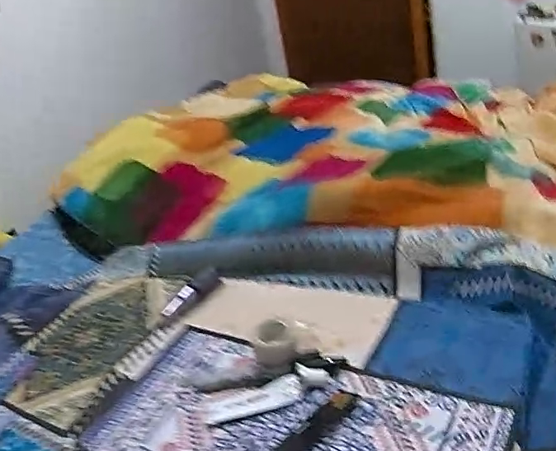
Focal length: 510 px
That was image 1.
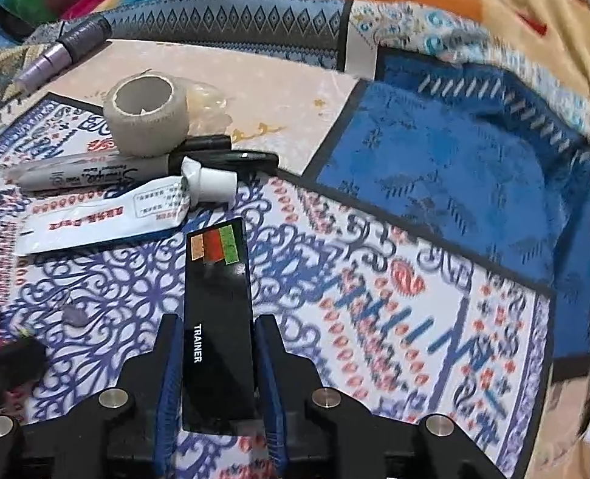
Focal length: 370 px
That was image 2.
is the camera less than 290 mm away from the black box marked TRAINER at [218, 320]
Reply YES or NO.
YES
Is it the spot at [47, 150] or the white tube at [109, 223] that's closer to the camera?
white tube at [109, 223]
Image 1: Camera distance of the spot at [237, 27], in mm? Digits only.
2636
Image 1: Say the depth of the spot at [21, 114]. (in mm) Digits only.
1456
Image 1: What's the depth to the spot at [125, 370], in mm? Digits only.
452
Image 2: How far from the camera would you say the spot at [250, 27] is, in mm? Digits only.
297
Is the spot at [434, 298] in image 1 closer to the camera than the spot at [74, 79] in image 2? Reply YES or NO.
NO
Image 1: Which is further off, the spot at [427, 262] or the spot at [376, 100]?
spot at [376, 100]
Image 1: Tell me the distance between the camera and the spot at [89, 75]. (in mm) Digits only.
1720
